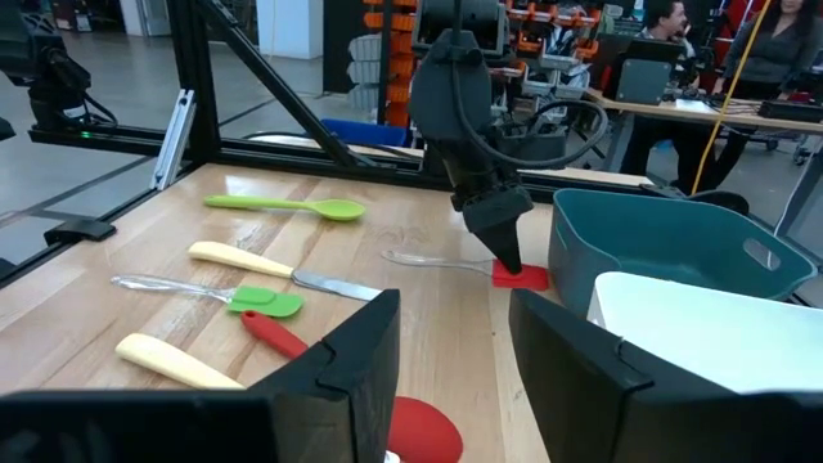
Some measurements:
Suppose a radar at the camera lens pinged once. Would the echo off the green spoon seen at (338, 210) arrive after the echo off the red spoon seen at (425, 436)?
yes
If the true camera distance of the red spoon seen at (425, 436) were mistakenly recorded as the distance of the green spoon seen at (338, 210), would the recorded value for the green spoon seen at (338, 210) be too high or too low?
too low
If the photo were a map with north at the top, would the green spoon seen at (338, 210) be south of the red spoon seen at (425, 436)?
no
